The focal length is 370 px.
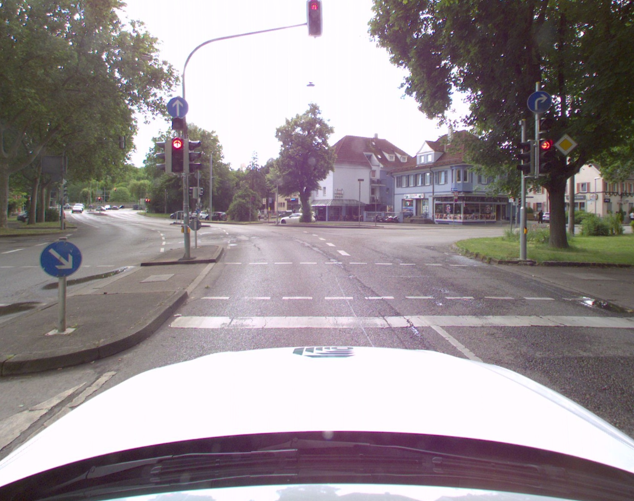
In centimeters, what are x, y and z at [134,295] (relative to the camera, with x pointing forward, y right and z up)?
(609, -293, -69)

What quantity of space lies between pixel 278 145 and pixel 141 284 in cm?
2937

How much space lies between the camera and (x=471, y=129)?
16.8 meters

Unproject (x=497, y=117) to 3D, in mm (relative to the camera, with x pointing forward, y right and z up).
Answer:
(13975, 7076, 5165)

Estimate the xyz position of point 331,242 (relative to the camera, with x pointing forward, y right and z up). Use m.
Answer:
(16.55, 0.64, 0.38)

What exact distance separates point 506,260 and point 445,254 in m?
2.60

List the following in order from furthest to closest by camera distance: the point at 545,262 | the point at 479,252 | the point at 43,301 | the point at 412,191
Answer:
the point at 412,191 → the point at 479,252 → the point at 545,262 → the point at 43,301

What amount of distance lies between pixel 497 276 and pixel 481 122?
9.83m

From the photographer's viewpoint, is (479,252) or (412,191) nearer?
(479,252)

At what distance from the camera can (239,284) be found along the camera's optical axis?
7.52m

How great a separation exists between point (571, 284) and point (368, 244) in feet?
30.5

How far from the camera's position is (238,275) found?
853cm

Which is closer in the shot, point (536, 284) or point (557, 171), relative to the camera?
point (536, 284)

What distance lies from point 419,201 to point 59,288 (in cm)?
4686

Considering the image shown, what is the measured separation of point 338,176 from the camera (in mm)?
55970

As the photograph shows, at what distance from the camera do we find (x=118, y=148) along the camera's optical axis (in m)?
34.1

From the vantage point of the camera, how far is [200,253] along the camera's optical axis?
11851 millimetres

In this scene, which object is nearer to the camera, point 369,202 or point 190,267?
point 190,267

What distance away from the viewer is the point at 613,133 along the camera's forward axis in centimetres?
1154

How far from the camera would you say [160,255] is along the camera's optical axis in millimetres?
11986

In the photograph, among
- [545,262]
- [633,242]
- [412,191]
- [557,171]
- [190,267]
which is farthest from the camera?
[412,191]

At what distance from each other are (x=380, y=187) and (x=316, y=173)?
23.2 m

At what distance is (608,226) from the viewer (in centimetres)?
2562
